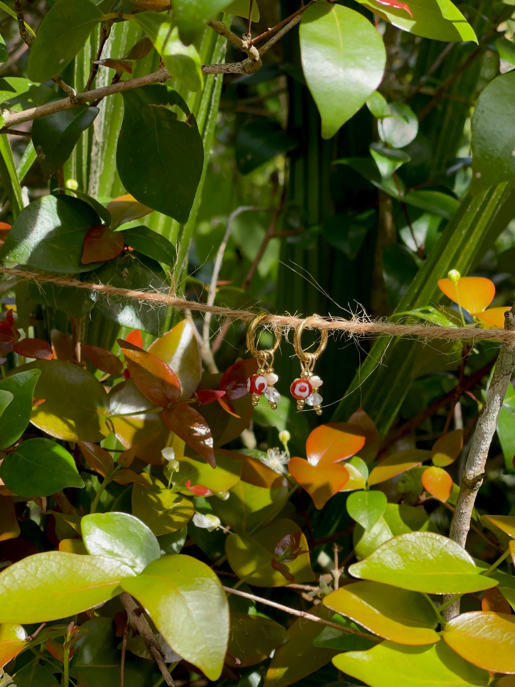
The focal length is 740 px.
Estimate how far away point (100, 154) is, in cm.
35.9
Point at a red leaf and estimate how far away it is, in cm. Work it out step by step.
Pixel: (151, 375)
Opposite edges: (119, 339), (175, 402)
Size in pixels = sqrt((175 - 119)**2 + (402 - 339)**2) = 84 px
Physical size ~ 3.2 cm
Depth = focal length * physical size / size in pixels = 740 * 3.2 / 84 = 28.2 cm
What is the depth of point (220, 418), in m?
0.30
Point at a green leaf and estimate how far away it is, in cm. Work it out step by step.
Pixel: (423, 565)
Opposite edges: (353, 563), (496, 581)
Size in pixels = sqrt((496 - 353)**2 + (581 - 563)**2) = 144 px
Physical size ~ 4.7 cm
Depth = focal length * physical size / size in pixels = 740 * 4.7 / 144 = 24.2 cm
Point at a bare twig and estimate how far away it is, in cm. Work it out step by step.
Pixel: (302, 614)
Opposite edges: (224, 588), (382, 640)
Size in pixels = sqrt((382 - 224)**2 + (640 - 588)**2) = 166 px
Physical size ~ 5.7 cm
Depth = focal length * physical size / size in pixels = 740 * 5.7 / 166 = 25.4 cm
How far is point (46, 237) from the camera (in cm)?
27.4
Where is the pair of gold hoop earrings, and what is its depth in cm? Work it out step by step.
Pixel: (270, 378)
Opposite edges: (256, 315), (317, 414)
Size in pixels = sqrt((317 - 256)**2 + (414 - 315)**2) = 116 px
Physical size ~ 4.0 cm
Depth = focal length * physical size / size in pixels = 740 * 4.0 / 116 = 25.5 cm
